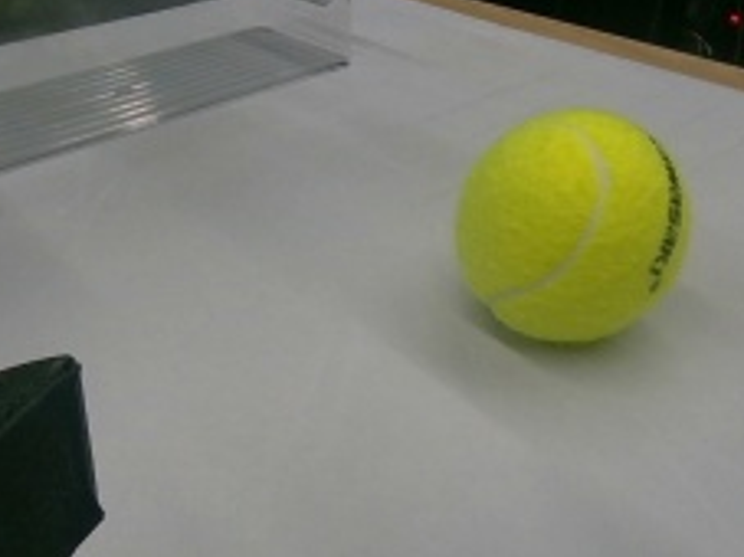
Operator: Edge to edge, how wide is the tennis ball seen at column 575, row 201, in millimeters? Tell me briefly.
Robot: Close to 60 millimeters.
